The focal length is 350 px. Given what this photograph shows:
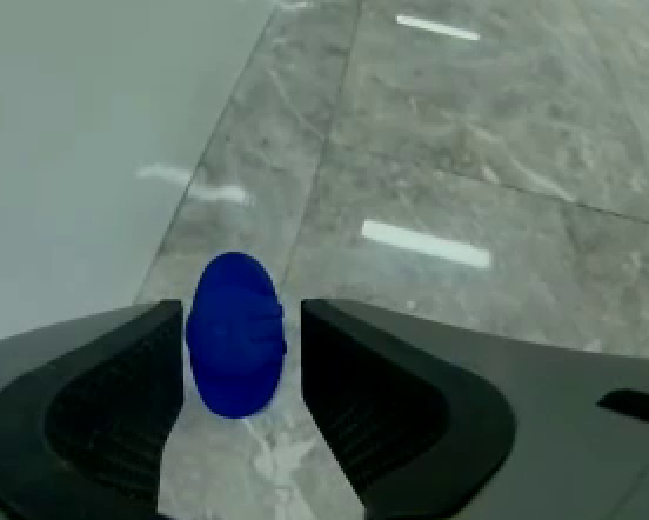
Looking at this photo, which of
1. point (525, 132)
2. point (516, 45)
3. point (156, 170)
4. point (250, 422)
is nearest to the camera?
point (156, 170)

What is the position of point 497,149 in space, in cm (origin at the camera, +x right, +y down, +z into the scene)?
(19.3, -10.8, 37.6)

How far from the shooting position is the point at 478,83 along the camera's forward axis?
0.406 metres

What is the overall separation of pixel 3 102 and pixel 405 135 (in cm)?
35.8

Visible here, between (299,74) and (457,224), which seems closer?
(457,224)

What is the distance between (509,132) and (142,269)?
1.334 feet

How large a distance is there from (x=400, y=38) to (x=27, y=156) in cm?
46.2

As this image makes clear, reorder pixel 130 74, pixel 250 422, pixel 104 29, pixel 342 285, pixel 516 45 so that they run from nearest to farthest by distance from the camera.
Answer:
pixel 104 29 < pixel 130 74 < pixel 250 422 < pixel 342 285 < pixel 516 45

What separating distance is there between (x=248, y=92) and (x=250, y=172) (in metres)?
0.108

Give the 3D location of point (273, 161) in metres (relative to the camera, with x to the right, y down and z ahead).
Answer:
(-0.048, -0.096, 0.344)

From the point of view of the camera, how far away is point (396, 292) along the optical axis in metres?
0.317

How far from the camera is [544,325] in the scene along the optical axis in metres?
0.323

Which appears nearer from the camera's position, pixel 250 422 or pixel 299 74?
pixel 250 422

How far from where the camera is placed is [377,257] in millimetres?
326

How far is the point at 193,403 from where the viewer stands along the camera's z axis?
27.4cm

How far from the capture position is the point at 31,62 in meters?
0.095

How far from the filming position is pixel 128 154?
19.8cm

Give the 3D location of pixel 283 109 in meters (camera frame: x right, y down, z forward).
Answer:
(-0.041, -0.162, 0.364)

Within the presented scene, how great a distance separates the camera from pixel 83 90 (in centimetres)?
13.3

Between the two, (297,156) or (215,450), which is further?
(297,156)

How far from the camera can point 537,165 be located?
375 mm

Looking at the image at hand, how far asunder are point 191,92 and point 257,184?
0.110 meters

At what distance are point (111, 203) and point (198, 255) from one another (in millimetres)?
113
